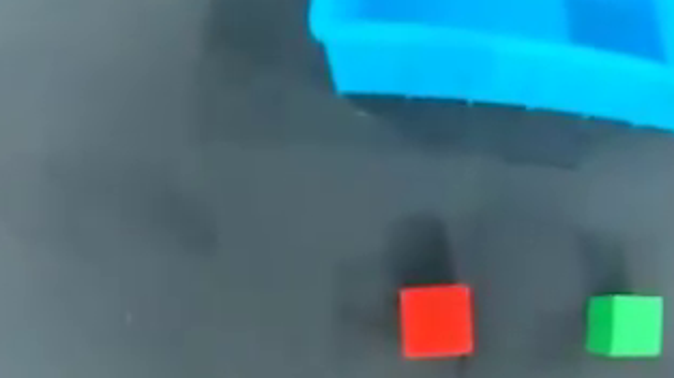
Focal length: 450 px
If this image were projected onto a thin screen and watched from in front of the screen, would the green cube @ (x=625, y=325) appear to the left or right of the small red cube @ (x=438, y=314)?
Right.
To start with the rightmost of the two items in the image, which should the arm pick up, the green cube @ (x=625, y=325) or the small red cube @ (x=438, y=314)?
The green cube.
